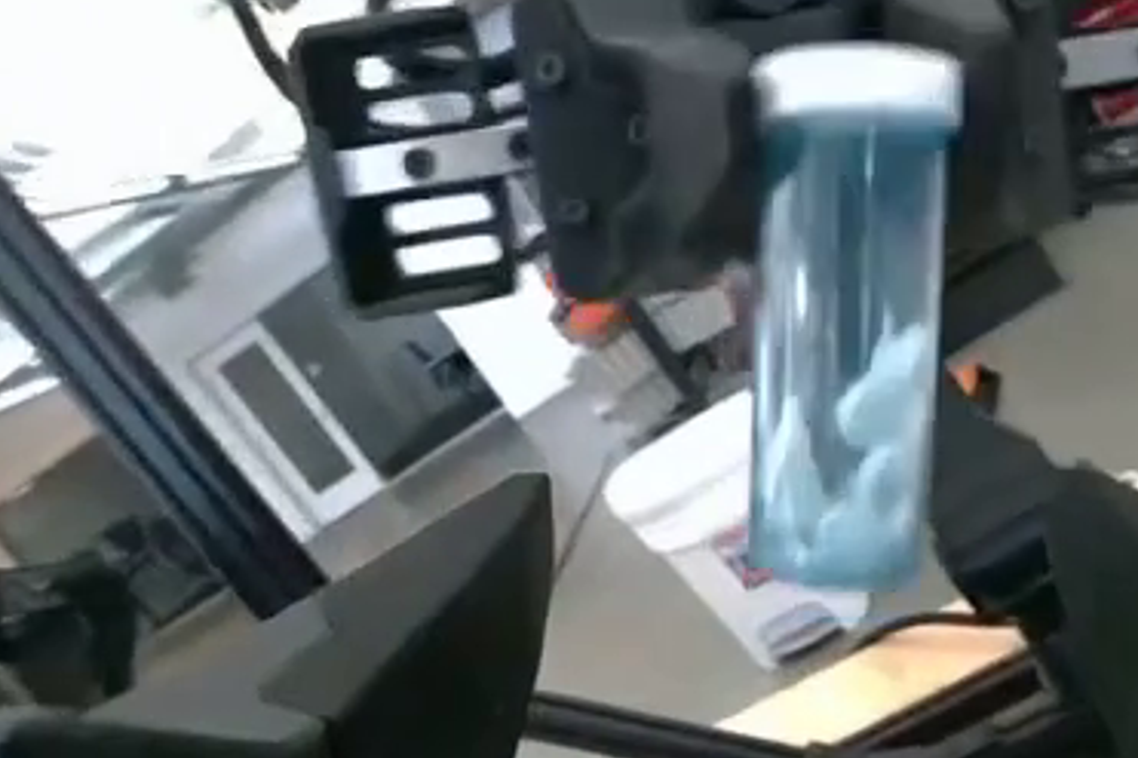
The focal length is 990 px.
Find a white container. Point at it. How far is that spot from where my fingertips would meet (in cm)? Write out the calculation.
Where the fingertips would meet: pixel (799, 508), depth ≈ 10.9 cm
White container: pixel (676, 489), depth ≈ 235.0 cm
Ahead = object depth - fingertip depth = 235.0 - 10.9 = 224.1 cm
Right of the fingertips ≈ -7.6 cm
Down from the fingertips ≈ 33.6 cm
Distance = sqrt(ahead^2 + right^2 + down^2) = sqrt(224.1^2 + (-7.6)^2 + 33.6^2) = 226.7 cm
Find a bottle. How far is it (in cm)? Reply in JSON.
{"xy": [860, 99], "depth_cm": 11.9}
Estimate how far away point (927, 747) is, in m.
0.56
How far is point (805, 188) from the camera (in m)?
0.12
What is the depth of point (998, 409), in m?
3.11
